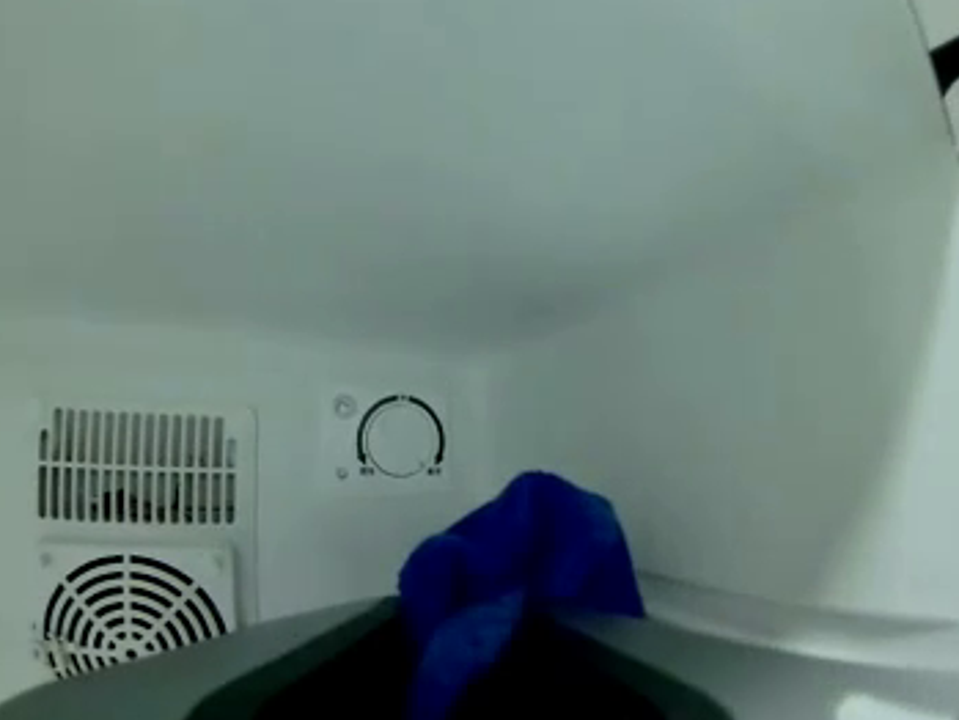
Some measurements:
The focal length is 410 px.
more distant of the slotted vent grille at (108, 465) / the blue cloth at (542, 550) - the slotted vent grille
depth to the fan grille at (114, 608) - 131 millimetres
the round dial at (402, 443) physical width - 43 millimetres
lens-to-round dial at (402, 443) distance - 202 millimetres
